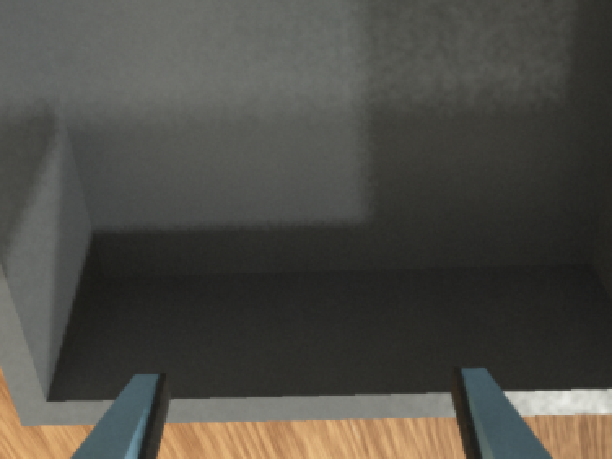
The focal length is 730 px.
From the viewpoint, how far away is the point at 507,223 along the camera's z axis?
202 millimetres

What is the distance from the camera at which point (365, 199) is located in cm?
19.9

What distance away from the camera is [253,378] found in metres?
0.178

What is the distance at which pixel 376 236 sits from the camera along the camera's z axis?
0.206 metres

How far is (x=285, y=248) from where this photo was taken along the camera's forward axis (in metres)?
0.209

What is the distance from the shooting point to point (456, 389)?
0.427 ft

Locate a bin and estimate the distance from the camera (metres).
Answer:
[337,83], 0.182 metres

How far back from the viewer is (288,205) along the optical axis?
0.661ft

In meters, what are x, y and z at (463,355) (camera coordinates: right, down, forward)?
(0.039, 0.031, 0.180)

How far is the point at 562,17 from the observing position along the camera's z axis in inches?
6.70
